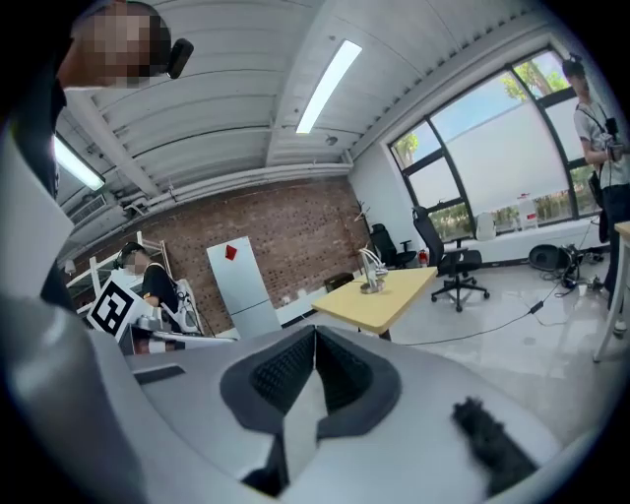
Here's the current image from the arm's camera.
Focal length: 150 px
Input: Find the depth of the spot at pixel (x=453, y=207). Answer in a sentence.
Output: In this image, the depth of the spot at pixel (x=453, y=207) is roughly 6.4ft.
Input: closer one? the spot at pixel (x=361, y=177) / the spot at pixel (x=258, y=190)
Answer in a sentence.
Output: Comparing how far the spot at pixel (x=361, y=177) and the spot at pixel (x=258, y=190) are from the camera, the nearer is the spot at pixel (x=258, y=190).
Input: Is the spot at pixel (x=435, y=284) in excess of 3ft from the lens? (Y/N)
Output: Y
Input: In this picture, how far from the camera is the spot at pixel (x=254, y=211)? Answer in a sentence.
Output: The camera is separated from the spot at pixel (x=254, y=211) by 8.1ft.
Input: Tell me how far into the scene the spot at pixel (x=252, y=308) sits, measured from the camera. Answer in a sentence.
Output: The spot at pixel (x=252, y=308) has a depth from the camera of 5.6ft.
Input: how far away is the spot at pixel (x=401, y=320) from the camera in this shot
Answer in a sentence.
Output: Looking through the camera, the spot at pixel (x=401, y=320) is about 5.0ft away.
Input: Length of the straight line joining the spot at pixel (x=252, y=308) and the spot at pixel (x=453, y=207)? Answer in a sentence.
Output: The segment joining the spot at pixel (x=252, y=308) and the spot at pixel (x=453, y=207) has a length of 11.5ft.
